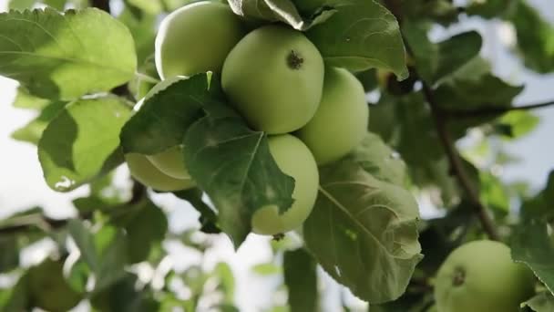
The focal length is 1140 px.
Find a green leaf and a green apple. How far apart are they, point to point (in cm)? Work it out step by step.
Green leaf: at (234, 168), depth ≈ 60.4 cm
Green apple: at (274, 78), depth ≈ 62.1 cm
Gap in the image plane ≈ 5.3 cm
Depth gap = 62.1 - 60.4 = 1.7 cm
Total distance = √(gap in the image plane² + depth gap²) = √(5.3² + 1.7²) = 5.6 cm
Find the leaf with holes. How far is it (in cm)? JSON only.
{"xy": [364, 232], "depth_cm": 68.8}
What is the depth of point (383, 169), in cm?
72.3
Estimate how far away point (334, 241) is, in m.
0.71
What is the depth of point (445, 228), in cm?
91.7
